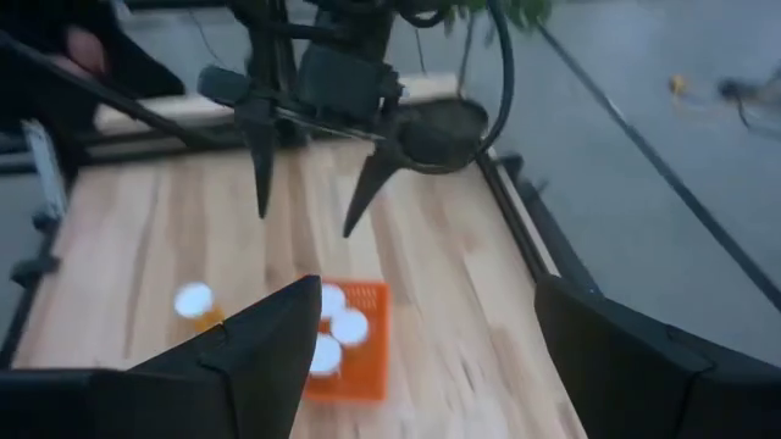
In the left-right direction, how far is the white cap at (x=326, y=359) from the fingers in cm? Leave out the unit. Count right as positive.
-8.7

In the left-right direction, how far is the orange basket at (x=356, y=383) from the fingers in cm? Leave out the unit. Count right as positive.
-5.6

gripper cam: up or down to line up with the white cap at (x=326, y=359)?
down

Along the viewing direction, how far away is the white cap at (x=326, y=359) in cm? Leave out the unit.
45.8

Figure out if the end effector must move up or down in its own image frame to point at the orange basket.
down

In gripper-forward terms, how far away is the orange basket from the tips in cm? Leave out the unit.
30.4

